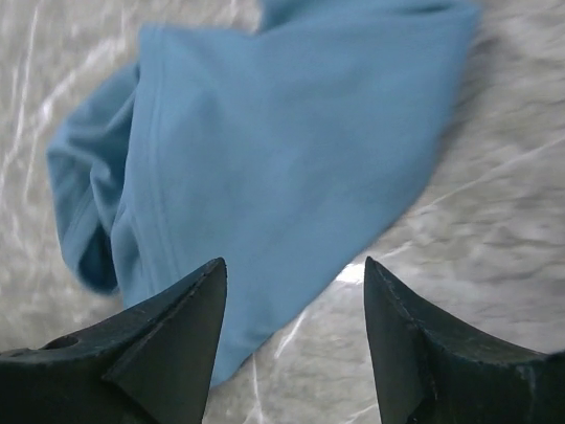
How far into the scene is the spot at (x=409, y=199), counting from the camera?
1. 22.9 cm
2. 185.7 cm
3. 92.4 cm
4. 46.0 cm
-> 1
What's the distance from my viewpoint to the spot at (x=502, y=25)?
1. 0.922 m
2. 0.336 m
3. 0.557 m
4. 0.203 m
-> 4
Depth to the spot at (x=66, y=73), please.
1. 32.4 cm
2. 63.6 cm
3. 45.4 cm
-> 1
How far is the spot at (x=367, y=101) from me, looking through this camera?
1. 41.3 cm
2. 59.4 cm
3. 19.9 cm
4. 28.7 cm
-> 3
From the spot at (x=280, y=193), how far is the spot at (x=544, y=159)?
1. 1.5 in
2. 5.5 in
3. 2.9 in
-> 2
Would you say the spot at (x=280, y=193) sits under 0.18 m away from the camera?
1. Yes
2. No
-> 2
